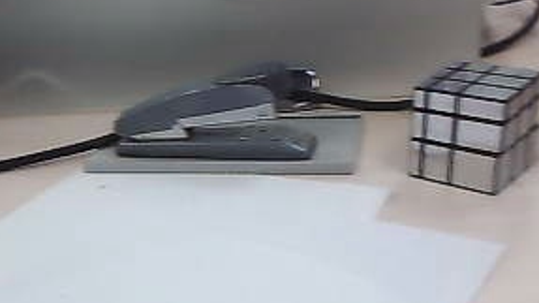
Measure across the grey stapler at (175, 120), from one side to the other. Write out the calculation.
Actual size ~ 10.9 cm
Edges: (119, 119), (279, 123)
Apparent size = sqrt((279 - 119)**2 + (123 - 119)**2) = 160 px
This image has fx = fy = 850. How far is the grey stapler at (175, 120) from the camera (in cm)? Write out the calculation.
Depth = focal length * actual size / apparent size = 850 * 10.9 / 160 = 57.9 cm
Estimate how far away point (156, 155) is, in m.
0.578
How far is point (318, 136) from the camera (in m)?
0.584
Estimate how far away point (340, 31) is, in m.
0.628
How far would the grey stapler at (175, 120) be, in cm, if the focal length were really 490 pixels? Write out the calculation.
Depth = focal length * actual size / apparent size = 490 * 10.9 / 160 = 33.4 cm
